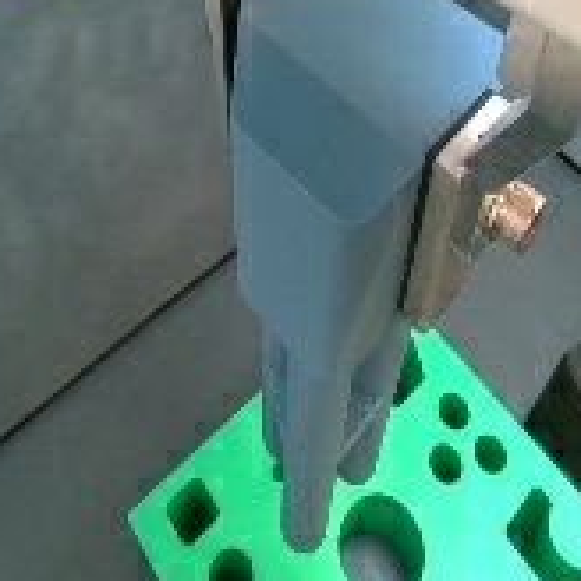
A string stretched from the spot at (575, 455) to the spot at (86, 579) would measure 13.7 in.
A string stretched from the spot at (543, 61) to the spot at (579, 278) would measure 18.4 in.
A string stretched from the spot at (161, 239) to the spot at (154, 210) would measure 0.8 in.
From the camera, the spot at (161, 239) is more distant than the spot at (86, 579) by 3.5 in.
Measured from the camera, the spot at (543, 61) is 3.6 in away.
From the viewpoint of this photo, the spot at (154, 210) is 17.2 in away.
